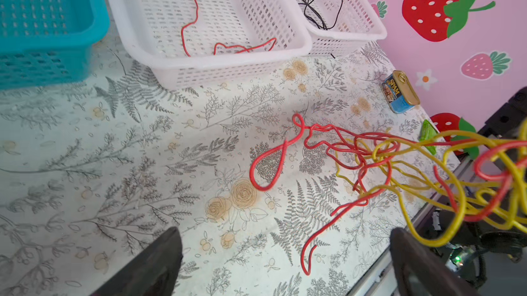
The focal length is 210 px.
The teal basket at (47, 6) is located 441 millimetres from the end effector's fingertips.
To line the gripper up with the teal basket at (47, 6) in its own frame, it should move 332 millimetres left and 83 millimetres up.
